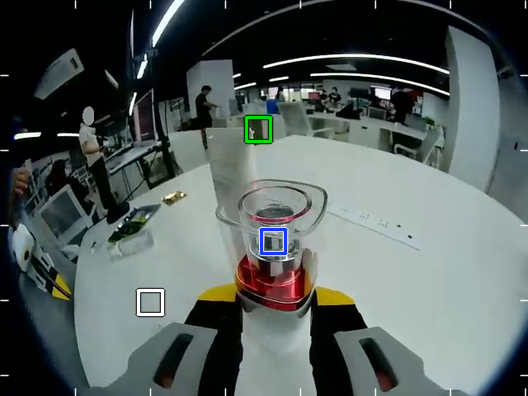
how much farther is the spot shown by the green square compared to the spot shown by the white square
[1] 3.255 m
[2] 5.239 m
[1]
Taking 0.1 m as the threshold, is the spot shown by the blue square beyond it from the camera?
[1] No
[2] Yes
[1]
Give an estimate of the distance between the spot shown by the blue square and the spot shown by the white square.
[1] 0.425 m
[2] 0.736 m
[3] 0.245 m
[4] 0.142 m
[3]
